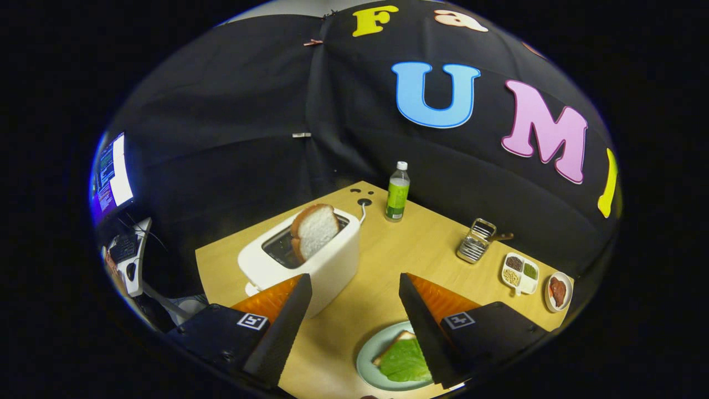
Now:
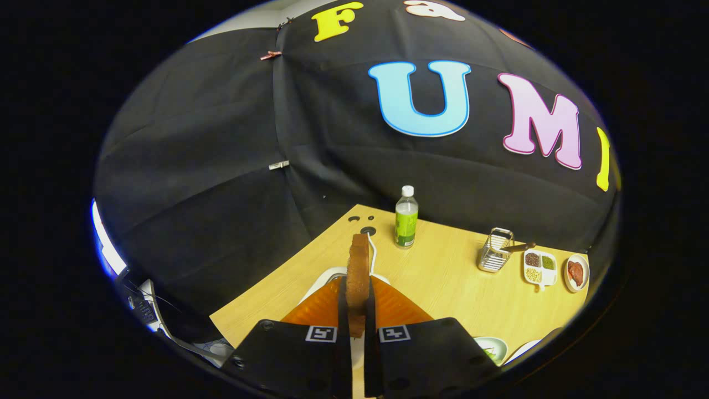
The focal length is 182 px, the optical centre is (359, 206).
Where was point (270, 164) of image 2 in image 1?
[293, 133]
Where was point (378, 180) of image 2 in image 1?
[383, 160]
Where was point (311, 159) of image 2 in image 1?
[330, 135]
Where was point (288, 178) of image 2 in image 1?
[307, 148]
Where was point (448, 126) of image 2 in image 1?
[452, 120]
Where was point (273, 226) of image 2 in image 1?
[282, 188]
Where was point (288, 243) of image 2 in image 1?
[292, 206]
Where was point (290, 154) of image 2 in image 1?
[313, 127]
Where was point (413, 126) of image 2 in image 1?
[421, 117]
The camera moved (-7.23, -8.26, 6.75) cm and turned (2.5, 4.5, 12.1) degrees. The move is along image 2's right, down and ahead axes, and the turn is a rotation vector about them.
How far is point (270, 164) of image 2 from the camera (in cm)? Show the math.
In image 1: (293, 133)
Lens distortion: too large to triangulate
Estimated depth ≈ 70.9 cm
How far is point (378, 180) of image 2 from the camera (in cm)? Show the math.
In image 1: (383, 160)
Lens distortion: too large to triangulate
Estimated depth ≈ 70.4 cm
